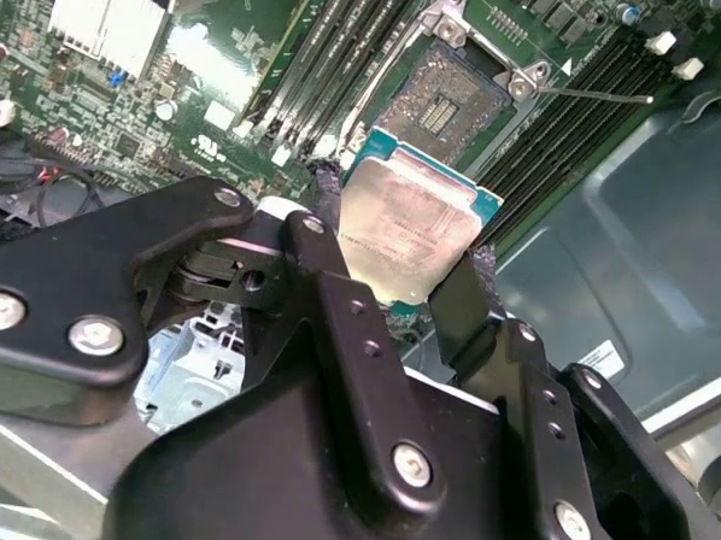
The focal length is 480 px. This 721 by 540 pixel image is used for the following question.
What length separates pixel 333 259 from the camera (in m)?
0.10

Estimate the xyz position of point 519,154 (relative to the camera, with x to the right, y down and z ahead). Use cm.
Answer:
(8.6, -6.3, 26.0)

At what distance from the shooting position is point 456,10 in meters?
0.22

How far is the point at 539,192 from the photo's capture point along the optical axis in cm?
27.3

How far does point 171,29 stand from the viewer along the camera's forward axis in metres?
0.23

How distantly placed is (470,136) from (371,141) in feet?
0.45

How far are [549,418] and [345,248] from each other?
79 millimetres

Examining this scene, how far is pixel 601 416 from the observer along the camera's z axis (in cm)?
10.3

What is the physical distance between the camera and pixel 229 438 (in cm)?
6.0

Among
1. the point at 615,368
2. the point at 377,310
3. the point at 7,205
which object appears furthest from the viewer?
the point at 7,205

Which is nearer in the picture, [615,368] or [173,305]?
[173,305]

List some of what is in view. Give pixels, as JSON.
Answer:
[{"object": "thin wire locking lever", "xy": [596, 95]}]

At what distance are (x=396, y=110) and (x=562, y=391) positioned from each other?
18.6 cm

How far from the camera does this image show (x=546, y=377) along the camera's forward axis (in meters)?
0.10

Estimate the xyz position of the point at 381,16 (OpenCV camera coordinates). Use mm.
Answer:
(10, -119, 223)

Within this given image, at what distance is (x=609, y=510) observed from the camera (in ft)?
0.31

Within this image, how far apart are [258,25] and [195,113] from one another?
2.28 inches

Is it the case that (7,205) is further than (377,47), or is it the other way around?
(7,205)
